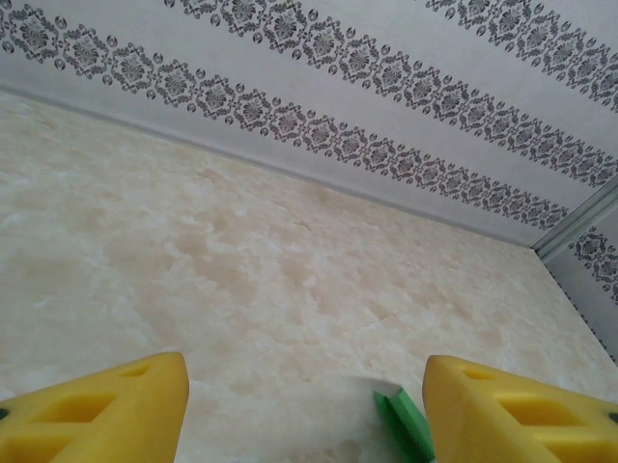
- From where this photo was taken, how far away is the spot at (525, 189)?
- 78.9 cm
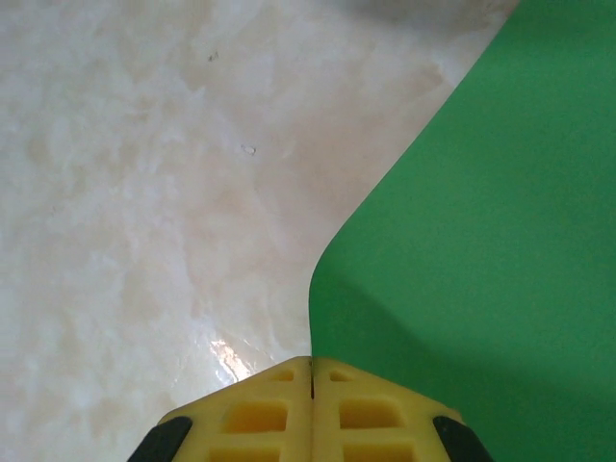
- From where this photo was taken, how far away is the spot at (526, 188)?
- 10.9 cm
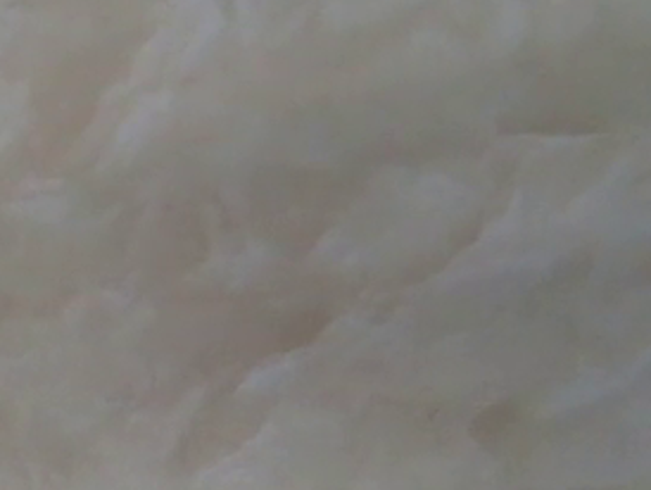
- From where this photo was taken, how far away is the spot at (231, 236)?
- 23.6 cm
